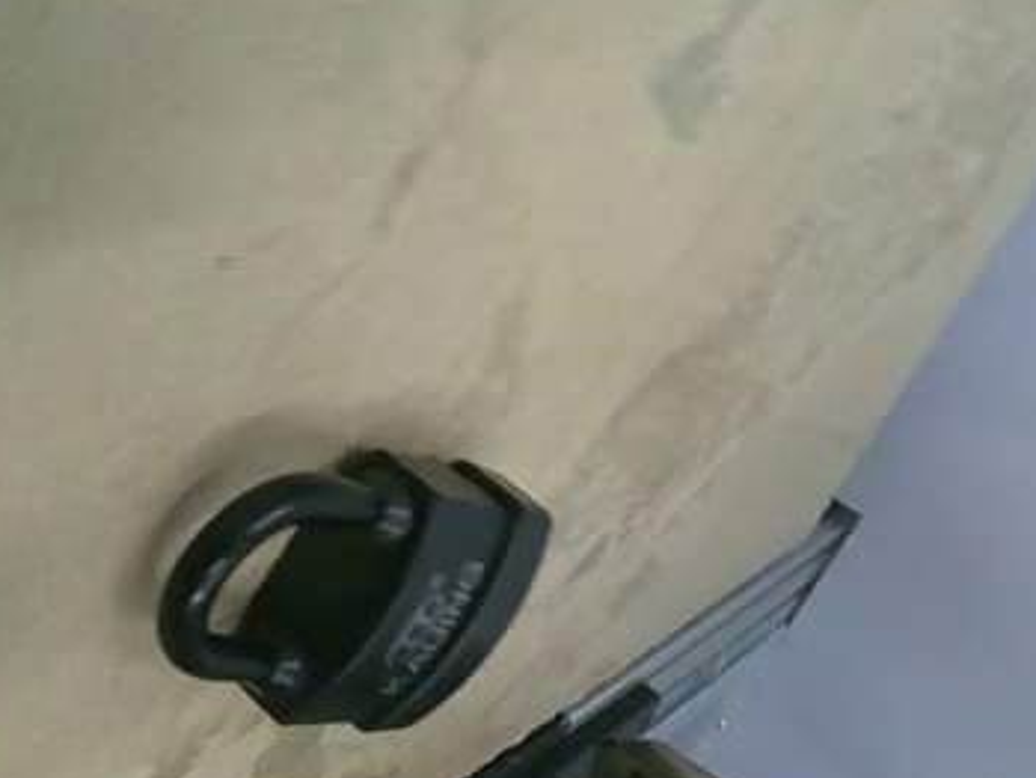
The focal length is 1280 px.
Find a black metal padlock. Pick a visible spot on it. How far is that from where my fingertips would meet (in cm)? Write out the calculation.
Where the fingertips would meet: pixel (269, 763), depth: about 14.8 cm
Black metal padlock: pixel (393, 595), depth: about 22.6 cm
Forward = object depth - fingertip depth = 22.6 - 14.8 = 7.8 cm
Right of the fingertips: about 1.8 cm
Down from the fingertips: about -1.6 cm
Straight-line distance = sqrt(forward^2 + right^2 + down^2) = sqrt(7.8^2 + 1.8^2 + (-1.6)^2) = 8.2 cm
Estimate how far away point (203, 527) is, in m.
0.20
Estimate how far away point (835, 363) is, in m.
0.46
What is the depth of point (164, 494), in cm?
19.8
